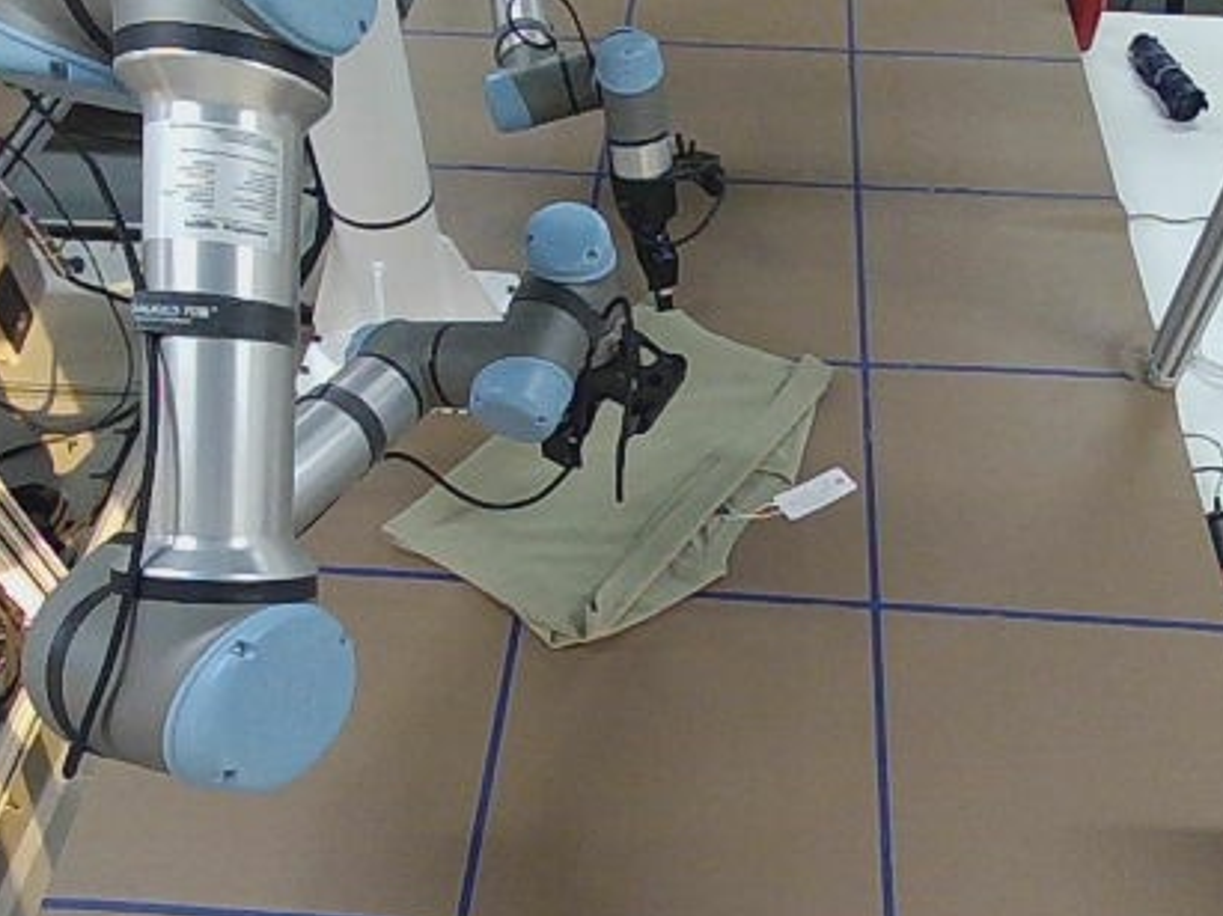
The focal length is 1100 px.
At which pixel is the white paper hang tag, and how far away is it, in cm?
(816, 492), 133.0 cm
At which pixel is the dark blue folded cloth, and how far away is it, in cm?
(1156, 66), 202.6 cm
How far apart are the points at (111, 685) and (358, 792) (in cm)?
48.3
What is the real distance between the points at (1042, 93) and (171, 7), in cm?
166.8
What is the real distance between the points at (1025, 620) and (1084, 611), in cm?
7.0
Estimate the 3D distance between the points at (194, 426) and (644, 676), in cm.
63.3
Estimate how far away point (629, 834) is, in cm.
107.2
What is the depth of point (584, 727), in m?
1.145
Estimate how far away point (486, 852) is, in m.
1.063
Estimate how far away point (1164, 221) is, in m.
1.816
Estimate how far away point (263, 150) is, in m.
0.606
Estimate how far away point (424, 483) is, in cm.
133.8
